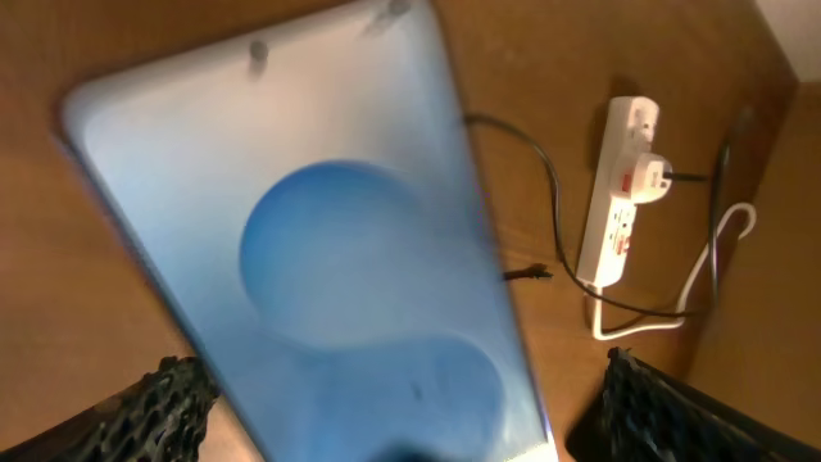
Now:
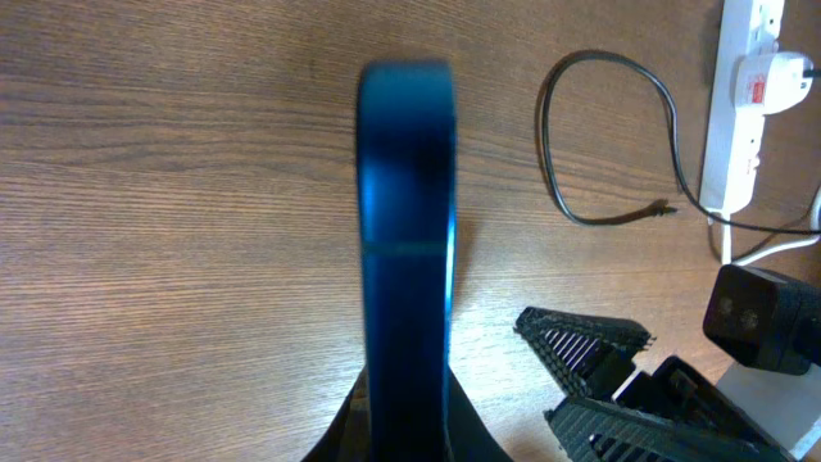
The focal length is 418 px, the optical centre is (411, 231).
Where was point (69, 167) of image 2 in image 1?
out of view
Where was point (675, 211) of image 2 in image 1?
[551, 276]
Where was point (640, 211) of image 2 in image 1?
[520, 271]
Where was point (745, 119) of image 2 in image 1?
[618, 205]
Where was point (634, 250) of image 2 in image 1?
[510, 308]
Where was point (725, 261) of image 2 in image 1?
[595, 332]
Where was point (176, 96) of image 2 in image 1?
[25, 67]
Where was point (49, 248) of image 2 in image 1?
out of view
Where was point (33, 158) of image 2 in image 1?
out of view
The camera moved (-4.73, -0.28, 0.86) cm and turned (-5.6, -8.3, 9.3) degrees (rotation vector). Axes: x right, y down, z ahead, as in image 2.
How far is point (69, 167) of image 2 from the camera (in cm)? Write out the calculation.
Match in image 1: out of view, so can't triangulate
Depth ≈ 18.6 cm
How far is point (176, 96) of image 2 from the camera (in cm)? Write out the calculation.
Match in image 1: (25, 67)
Lens distortion: small
Corrected for the turn = (25, 67) rotated by (5.6, 8.3, -9.3) degrees = (92, 96)
Shift in x = 92 - 176 = -84 px
Pixels from centre = 92 - 411 = -319 px
Depth = (focal length · move right - pixels from centre · move ahead) / shift = (418 · (-4.73) - (-319) · 0.86) / (-84) = (-1977.14 - (-274.34)) / (-84) = -1702.8 / (-84) = 20.3 cm
